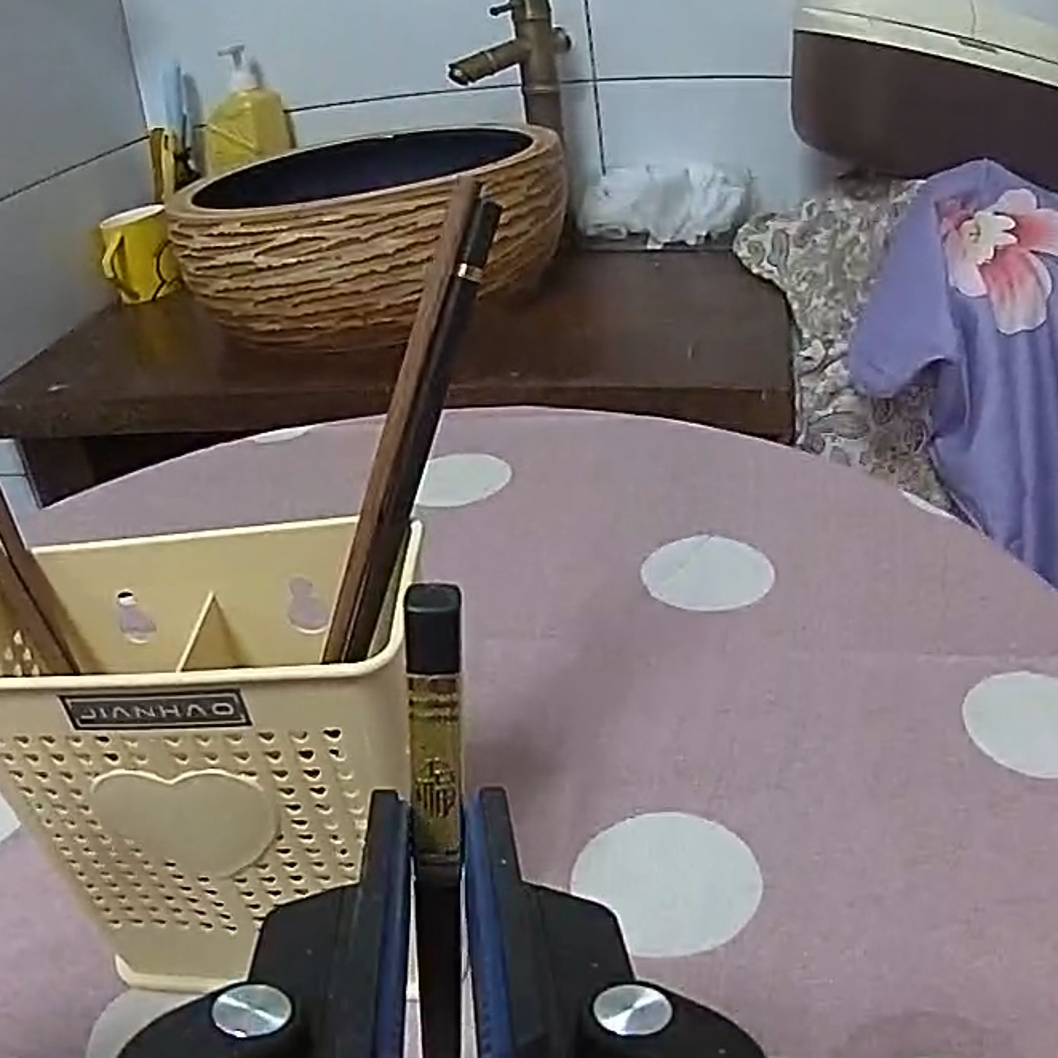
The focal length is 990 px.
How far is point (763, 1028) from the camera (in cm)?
28.2
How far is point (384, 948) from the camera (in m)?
0.089
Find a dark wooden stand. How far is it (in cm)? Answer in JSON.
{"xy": [684, 336], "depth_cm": 77.2}
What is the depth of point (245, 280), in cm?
79.4
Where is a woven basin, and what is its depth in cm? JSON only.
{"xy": [302, 250], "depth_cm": 75.4}
